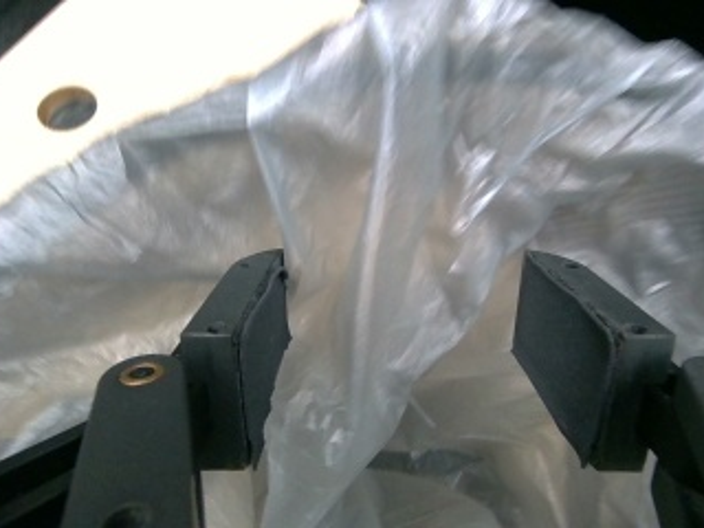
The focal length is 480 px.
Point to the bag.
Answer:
[557, 166]

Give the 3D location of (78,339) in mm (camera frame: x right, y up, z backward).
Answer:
(-161, -45, -283)

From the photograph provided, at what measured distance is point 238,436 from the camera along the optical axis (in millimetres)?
76

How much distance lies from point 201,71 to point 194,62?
0.013 m

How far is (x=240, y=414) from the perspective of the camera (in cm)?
7.5

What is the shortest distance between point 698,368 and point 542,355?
0.032m

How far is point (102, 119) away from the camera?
0.415 m

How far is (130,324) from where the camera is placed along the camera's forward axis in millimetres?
285

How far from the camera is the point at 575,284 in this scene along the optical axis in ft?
0.288

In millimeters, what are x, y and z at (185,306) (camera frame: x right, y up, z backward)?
(-98, -25, -284)

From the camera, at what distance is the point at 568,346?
0.279 feet

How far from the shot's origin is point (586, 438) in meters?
0.078

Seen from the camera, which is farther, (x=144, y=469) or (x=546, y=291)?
(x=546, y=291)

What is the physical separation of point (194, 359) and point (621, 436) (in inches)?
2.68

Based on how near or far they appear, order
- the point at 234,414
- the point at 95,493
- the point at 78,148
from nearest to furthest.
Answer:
the point at 95,493
the point at 234,414
the point at 78,148

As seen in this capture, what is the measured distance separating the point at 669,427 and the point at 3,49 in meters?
1.569

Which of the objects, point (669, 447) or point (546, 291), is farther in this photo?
point (546, 291)

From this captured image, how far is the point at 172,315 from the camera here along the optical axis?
285 mm
